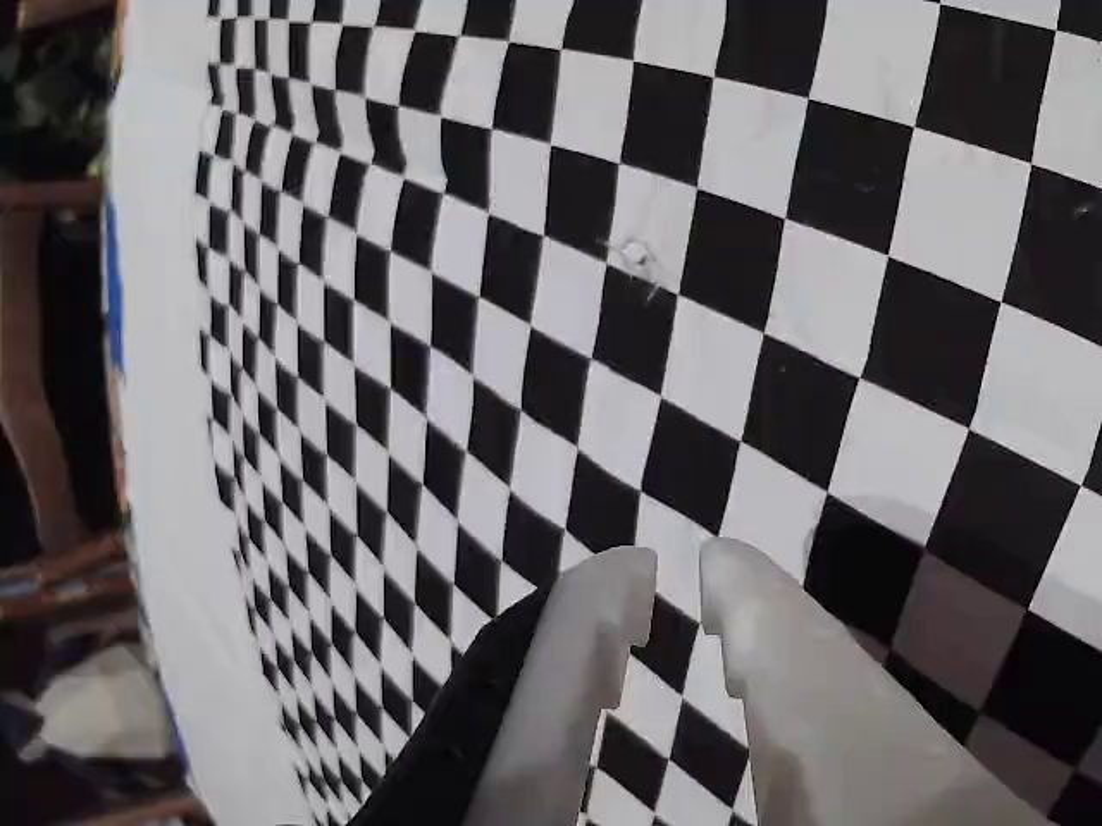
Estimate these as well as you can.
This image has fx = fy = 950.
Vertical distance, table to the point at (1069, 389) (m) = 0.00
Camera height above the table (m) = 0.12
